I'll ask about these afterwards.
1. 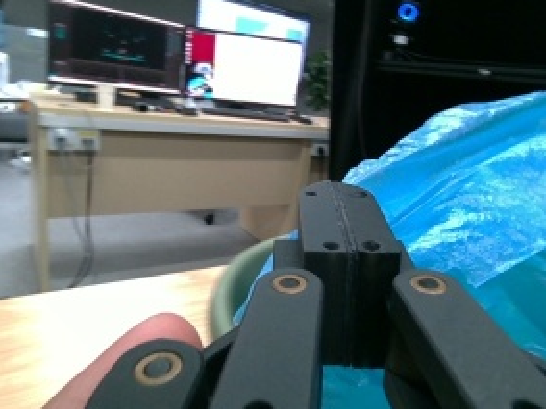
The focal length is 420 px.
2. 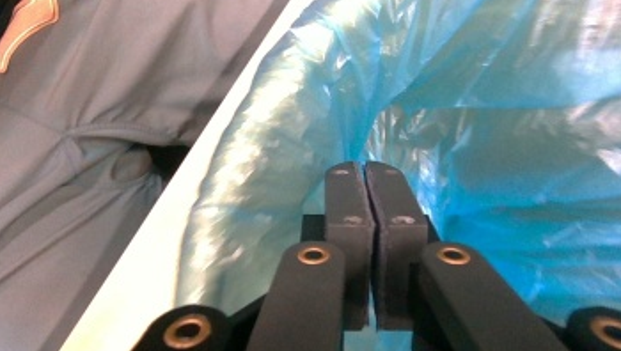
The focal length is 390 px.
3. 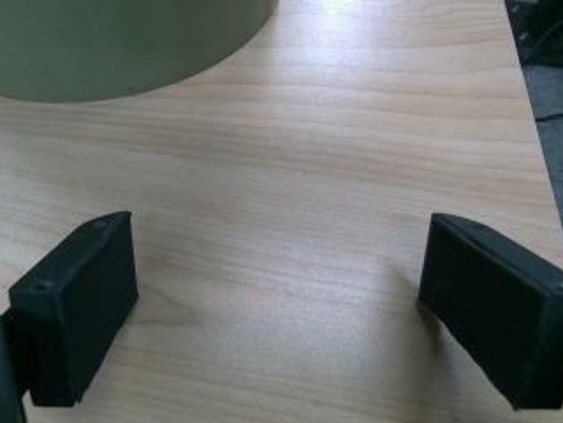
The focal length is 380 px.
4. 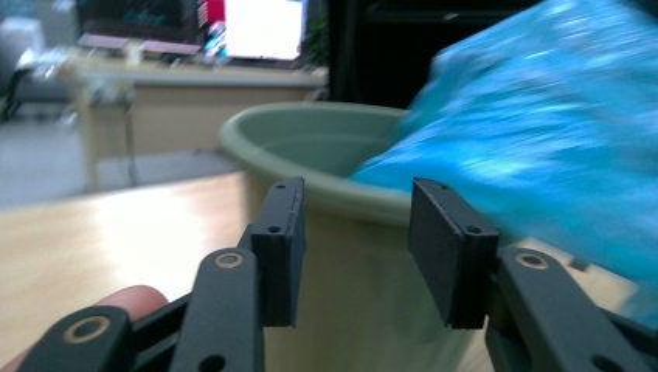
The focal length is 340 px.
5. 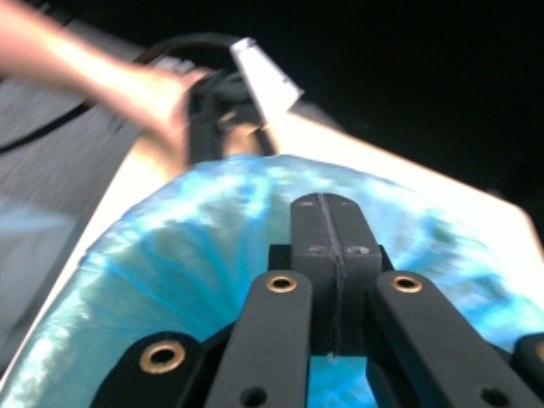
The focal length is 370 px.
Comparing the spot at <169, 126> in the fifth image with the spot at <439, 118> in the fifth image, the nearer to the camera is the spot at <169, 126> in the fifth image.
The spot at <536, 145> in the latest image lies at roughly 1.2 meters from the camera.
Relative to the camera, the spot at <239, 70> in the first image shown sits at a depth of 2.3 meters.
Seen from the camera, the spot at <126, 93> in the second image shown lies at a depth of 0.4 meters.
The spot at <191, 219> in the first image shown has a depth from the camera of 2.8 meters.
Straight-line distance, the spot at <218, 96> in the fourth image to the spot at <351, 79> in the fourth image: 0.7 meters.
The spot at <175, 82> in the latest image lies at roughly 0.4 meters from the camera.
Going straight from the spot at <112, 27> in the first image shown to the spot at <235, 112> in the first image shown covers 0.7 meters.
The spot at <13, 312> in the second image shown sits 0.3 meters from the camera.
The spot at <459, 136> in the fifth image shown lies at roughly 1.2 meters from the camera.
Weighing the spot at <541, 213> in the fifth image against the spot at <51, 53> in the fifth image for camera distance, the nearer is the spot at <51, 53> in the fifth image.
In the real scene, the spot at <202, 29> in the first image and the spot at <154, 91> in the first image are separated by 0.4 meters, point to point.
